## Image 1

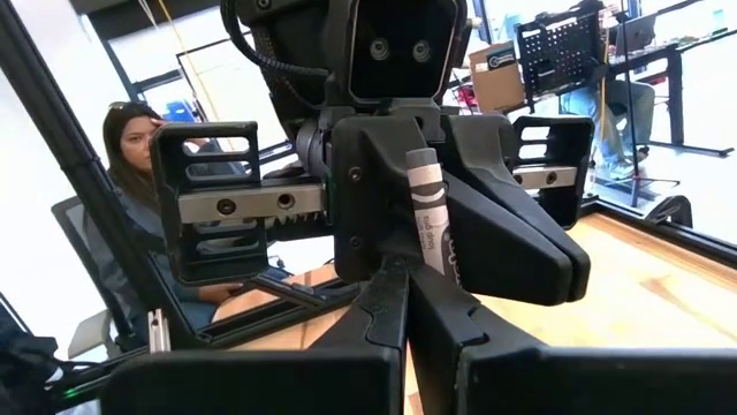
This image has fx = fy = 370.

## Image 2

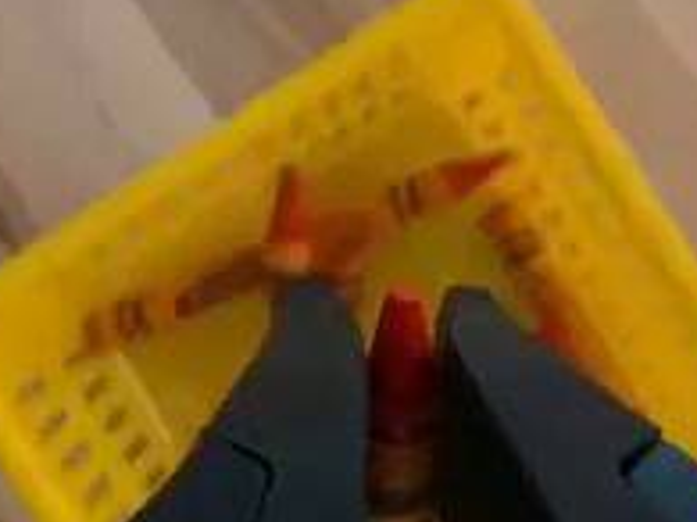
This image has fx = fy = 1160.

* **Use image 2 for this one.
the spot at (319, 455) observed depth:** 0.073 metres
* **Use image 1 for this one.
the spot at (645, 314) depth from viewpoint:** 0.400 metres
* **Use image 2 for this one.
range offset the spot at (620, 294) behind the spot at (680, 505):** 0.154 metres
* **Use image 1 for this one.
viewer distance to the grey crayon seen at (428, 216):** 0.110 metres
